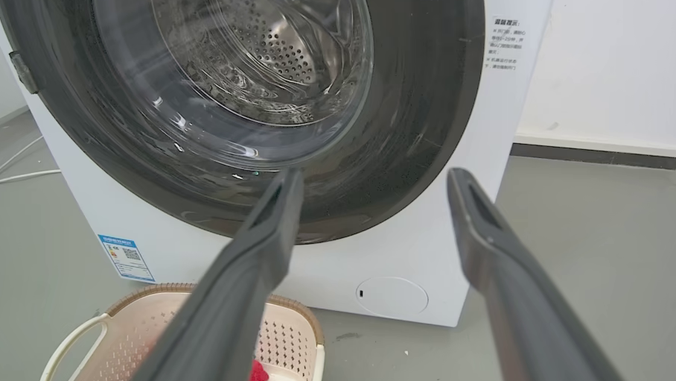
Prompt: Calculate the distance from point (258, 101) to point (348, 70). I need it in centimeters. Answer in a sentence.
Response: I'd say 13.6cm.

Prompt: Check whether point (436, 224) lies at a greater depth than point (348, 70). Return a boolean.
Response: true

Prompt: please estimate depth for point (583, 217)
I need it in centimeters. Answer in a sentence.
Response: The camera is 82.6cm from point (583, 217).

